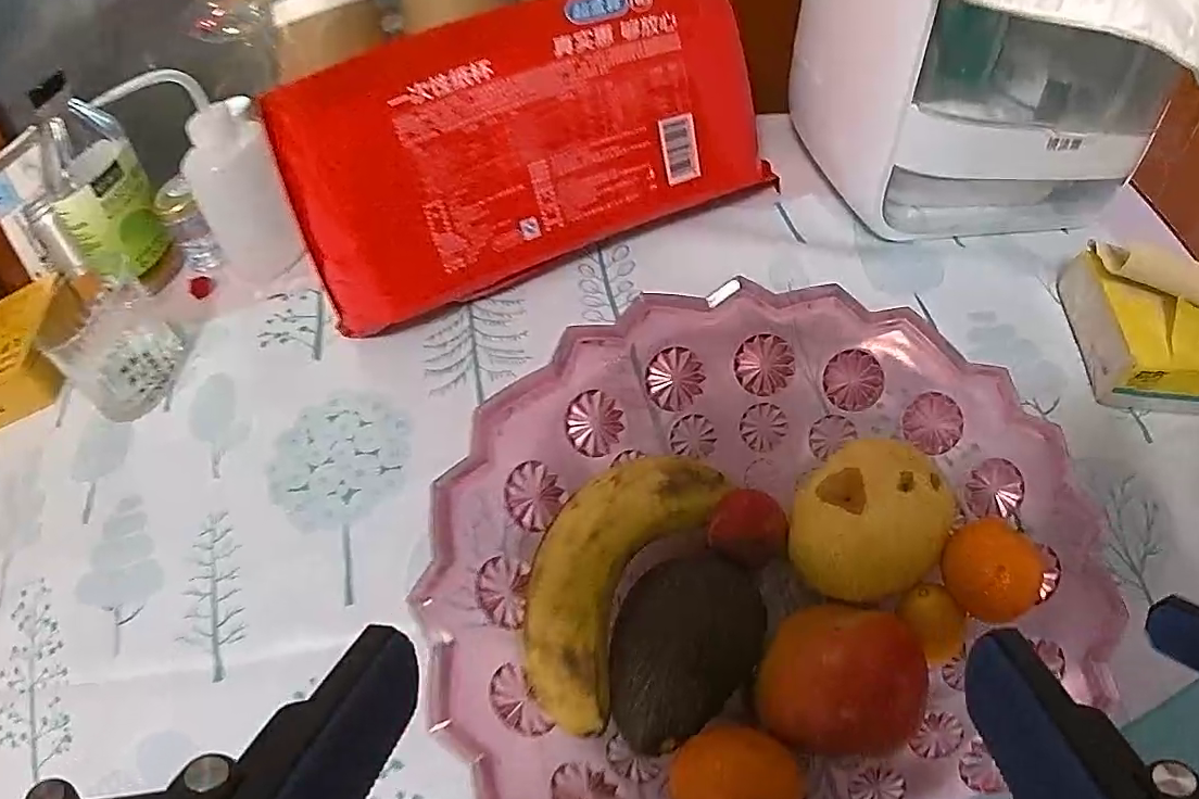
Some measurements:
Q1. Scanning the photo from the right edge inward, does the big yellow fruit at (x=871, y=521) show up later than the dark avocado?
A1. no

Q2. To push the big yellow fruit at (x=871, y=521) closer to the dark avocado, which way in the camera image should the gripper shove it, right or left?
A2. left

